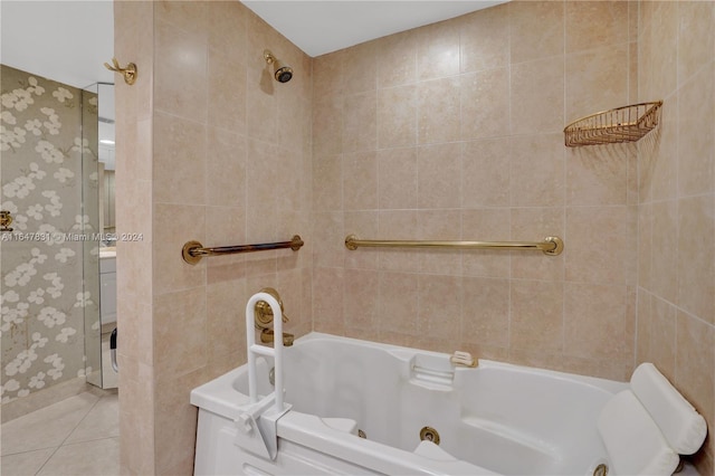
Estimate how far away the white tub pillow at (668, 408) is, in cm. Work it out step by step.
Edges: (632, 374), (701, 447)
True size ≈ 26.9 cm
Apparent size = √((701 - 632)² + (447 - 374)²) = 100 px
Focal length ≈ 320 px
Distance from the camera = focal length · true size / apparent size = 320 · 26.9 / 100 = 86.1 cm
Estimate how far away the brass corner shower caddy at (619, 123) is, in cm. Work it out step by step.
Edges: (563, 133), (659, 119)
True size ≈ 38.4 cm
Apparent size = √((659 - 563)² + (133 - 119)²) = 97 px
Distance from the camera = focal length · true size / apparent size = 320 · 38.4 / 97 = 126.7 cm
